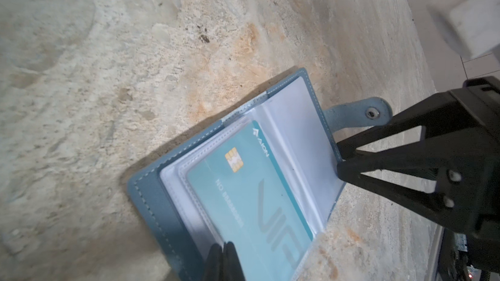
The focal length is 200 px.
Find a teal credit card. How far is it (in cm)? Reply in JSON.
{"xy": [236, 180], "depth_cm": 11.1}
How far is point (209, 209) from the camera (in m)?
0.10
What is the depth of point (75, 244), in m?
0.08
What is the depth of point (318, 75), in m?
0.19
